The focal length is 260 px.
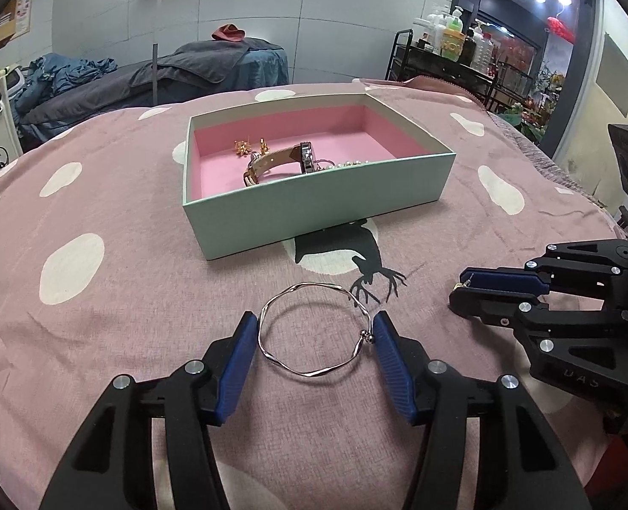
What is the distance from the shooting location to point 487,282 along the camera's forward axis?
0.134m

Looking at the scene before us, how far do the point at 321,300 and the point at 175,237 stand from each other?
0.111 metres

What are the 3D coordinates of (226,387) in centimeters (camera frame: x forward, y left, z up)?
(7.3, 2.8, -4.3)

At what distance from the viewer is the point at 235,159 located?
242mm

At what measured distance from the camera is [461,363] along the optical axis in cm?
11.8

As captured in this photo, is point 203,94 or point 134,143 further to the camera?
point 203,94

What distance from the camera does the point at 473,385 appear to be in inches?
2.70

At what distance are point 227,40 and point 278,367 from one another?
3.215ft

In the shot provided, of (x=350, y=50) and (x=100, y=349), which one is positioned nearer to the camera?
(x=100, y=349)

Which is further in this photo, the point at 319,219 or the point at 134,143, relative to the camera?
the point at 134,143

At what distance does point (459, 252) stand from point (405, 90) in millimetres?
378

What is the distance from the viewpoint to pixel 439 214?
19.8 cm

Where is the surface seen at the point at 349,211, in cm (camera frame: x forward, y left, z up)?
(17.9, -2.4, 3.0)

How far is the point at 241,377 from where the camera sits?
89 mm

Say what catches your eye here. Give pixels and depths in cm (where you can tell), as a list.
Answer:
- watch (280,159): 21.6 cm
- silver twisted bangle (315,331)

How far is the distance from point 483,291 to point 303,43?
1435 mm

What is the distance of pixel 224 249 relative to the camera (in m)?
0.161

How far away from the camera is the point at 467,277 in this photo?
0.476 feet
